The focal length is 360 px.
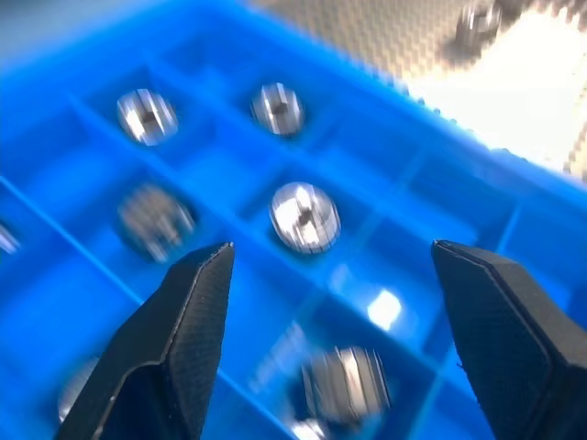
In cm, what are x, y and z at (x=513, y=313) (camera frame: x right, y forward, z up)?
(4.1, 6.6, -1.6)

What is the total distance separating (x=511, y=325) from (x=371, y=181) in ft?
0.536

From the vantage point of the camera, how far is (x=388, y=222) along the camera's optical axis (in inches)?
7.25

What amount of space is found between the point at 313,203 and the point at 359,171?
52mm

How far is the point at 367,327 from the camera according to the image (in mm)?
156

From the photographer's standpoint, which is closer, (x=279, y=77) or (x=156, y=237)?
(x=156, y=237)

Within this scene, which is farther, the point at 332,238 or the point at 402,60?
the point at 402,60

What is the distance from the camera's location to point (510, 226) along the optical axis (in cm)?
18.3

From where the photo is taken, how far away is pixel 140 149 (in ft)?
0.624

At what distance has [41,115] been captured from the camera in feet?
0.617

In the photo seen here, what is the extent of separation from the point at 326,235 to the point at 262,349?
0.209 ft

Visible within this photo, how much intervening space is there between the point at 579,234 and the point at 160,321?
0.197 meters

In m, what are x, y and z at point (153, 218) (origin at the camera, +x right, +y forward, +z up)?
(-0.068, 0.174, 0.003)

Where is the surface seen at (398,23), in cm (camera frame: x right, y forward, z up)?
(10.6, 35.9, 20.6)

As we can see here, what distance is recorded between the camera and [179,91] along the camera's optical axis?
220 mm

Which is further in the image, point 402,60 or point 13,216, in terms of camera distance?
point 402,60

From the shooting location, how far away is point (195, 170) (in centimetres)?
21.6

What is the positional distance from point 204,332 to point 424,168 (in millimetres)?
167

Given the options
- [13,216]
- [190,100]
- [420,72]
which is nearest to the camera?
[13,216]

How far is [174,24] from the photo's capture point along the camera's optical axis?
0.740 ft

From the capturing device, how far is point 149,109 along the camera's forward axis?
217 mm

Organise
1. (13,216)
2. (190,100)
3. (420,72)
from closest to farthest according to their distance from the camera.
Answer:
1. (13,216)
2. (190,100)
3. (420,72)

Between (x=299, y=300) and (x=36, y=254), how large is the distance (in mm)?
127
